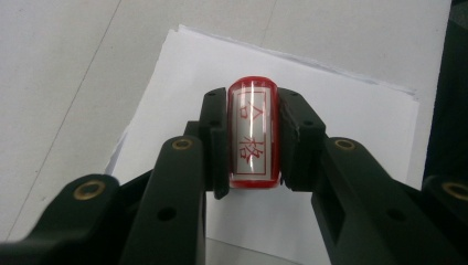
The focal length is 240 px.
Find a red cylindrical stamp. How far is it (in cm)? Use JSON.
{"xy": [252, 93], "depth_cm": 10.4}
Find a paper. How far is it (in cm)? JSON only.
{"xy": [262, 220], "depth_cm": 12.2}
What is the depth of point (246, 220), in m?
0.122
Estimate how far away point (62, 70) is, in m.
0.136
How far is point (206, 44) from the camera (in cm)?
13.8
